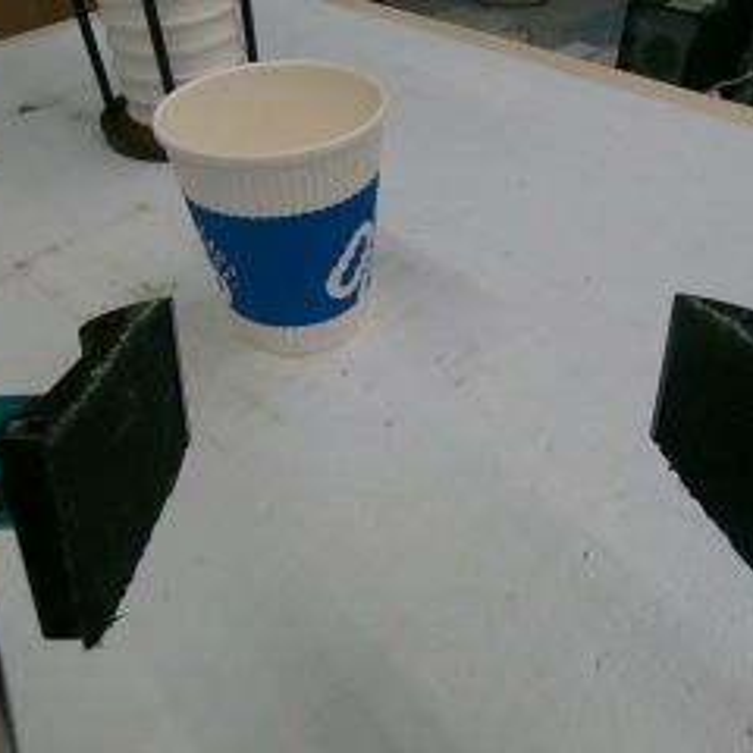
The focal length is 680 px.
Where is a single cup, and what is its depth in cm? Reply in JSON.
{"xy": [283, 202], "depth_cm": 21.7}
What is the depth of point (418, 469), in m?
0.23
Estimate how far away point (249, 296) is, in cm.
25.2
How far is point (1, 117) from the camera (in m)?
0.46
